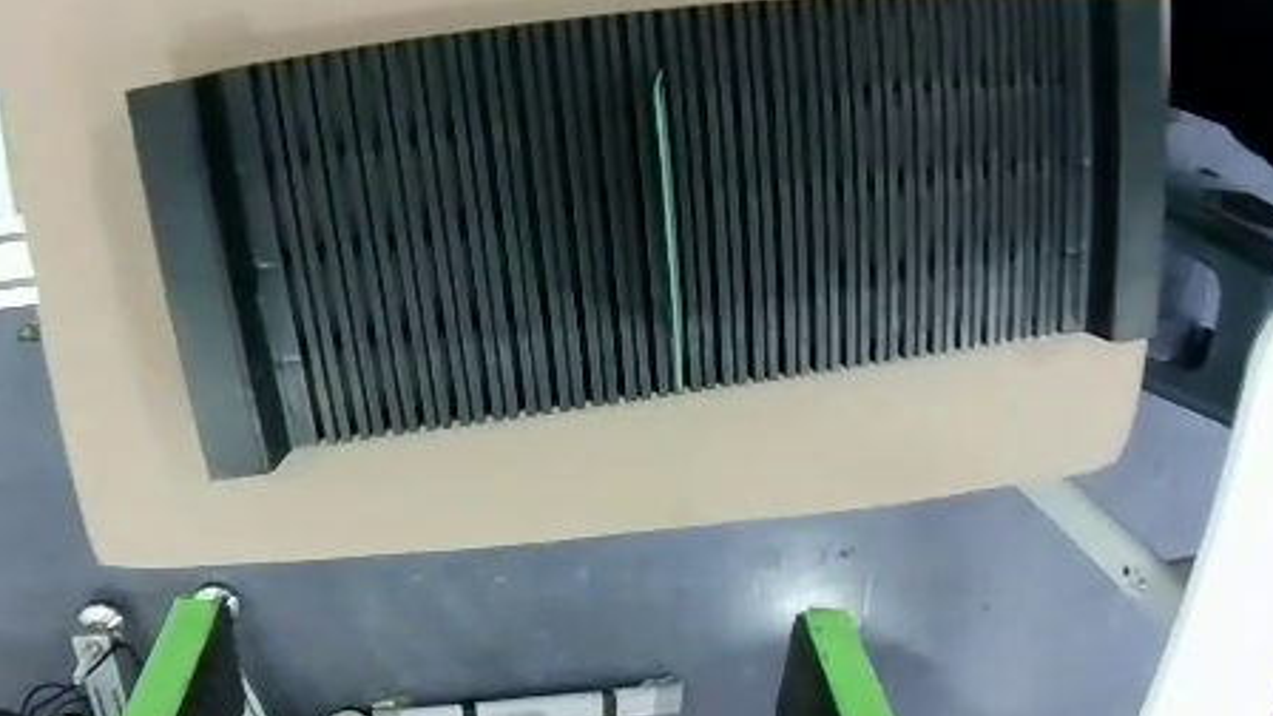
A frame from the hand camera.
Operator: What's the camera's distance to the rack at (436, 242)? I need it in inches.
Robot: About 17.4 in.
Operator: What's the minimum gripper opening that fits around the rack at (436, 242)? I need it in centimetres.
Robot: Around 17.8 cm across.
